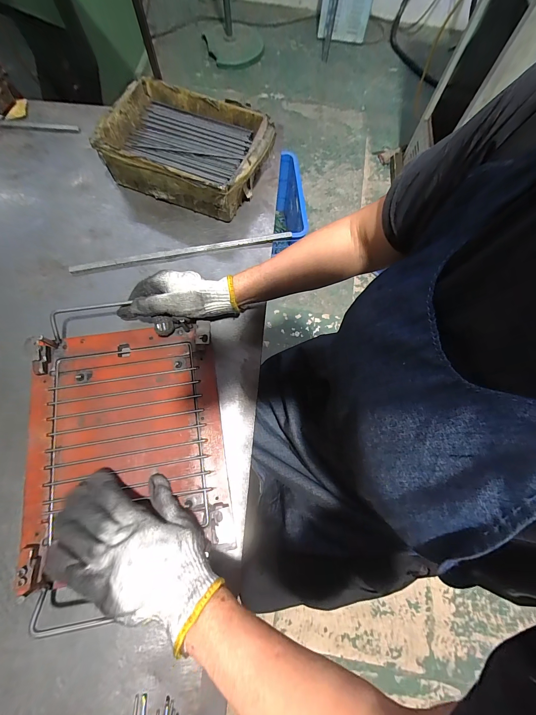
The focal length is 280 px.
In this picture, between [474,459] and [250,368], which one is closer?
[474,459]

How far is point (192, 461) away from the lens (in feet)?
1.205

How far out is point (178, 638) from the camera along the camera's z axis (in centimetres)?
24.7

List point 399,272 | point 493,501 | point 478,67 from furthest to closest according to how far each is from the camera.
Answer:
point 478,67 > point 399,272 > point 493,501

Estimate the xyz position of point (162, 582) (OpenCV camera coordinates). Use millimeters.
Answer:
(-102, 217, 273)

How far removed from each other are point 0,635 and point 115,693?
142 millimetres

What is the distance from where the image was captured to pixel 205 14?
67.91 inches

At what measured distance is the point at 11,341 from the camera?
1.338 feet

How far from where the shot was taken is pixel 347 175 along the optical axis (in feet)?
4.767

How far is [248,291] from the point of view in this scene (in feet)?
1.279

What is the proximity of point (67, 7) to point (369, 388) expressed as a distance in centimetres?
240.0

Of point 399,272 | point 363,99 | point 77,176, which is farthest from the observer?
point 363,99

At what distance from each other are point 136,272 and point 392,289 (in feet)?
1.270

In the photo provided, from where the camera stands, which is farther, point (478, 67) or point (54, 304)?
point (478, 67)

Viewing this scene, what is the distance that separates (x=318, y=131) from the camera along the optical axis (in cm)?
151.6

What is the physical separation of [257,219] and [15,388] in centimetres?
44.8

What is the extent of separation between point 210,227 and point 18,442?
420 millimetres

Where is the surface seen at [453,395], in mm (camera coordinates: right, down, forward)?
(121, 24, 184)

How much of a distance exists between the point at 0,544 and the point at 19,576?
0.202ft

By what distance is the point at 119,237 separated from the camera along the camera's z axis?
1.554 ft

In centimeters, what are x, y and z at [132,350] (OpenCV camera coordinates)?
(-19.3, -1.0, 40.6)

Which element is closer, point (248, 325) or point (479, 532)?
point (479, 532)

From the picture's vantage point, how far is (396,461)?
0.216m
